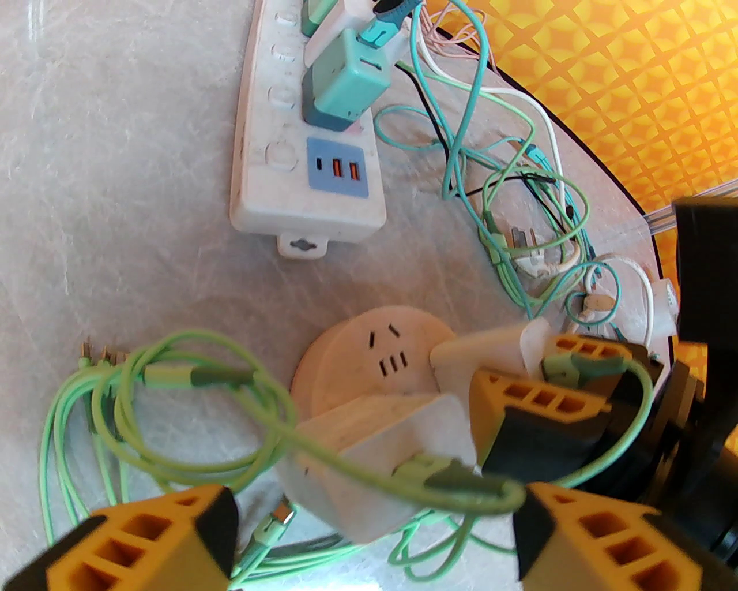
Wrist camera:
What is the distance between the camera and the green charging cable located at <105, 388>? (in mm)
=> Relative to the camera, the green charging cable located at <105, 388> sits at a depth of 128 mm.
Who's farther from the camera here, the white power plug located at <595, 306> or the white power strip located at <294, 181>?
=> Of the white power plug located at <595, 306> and the white power strip located at <294, 181>, the camera is farther from the white power plug.
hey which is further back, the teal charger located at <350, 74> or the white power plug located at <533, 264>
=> Of the two, the teal charger located at <350, 74> and the white power plug located at <533, 264>, the farther is the white power plug.
